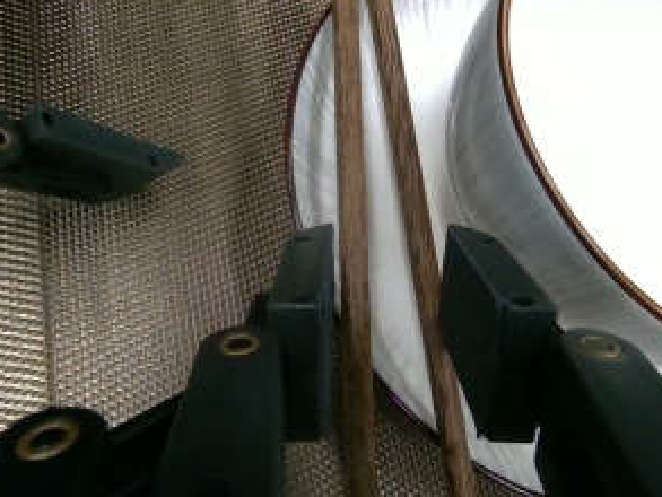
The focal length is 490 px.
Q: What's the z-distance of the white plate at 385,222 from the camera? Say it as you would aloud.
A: Thirteen centimetres.
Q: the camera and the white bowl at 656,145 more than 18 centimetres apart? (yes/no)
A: No.
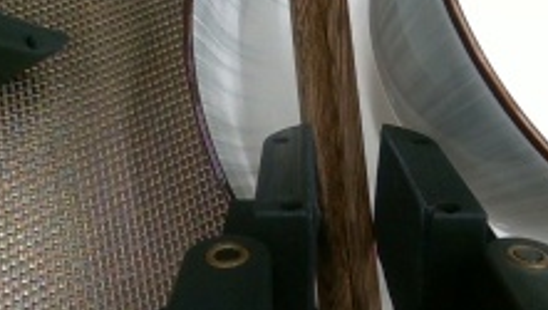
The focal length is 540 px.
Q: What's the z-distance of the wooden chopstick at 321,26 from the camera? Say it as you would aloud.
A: Eleven centimetres.
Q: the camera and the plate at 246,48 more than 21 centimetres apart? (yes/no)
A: No.
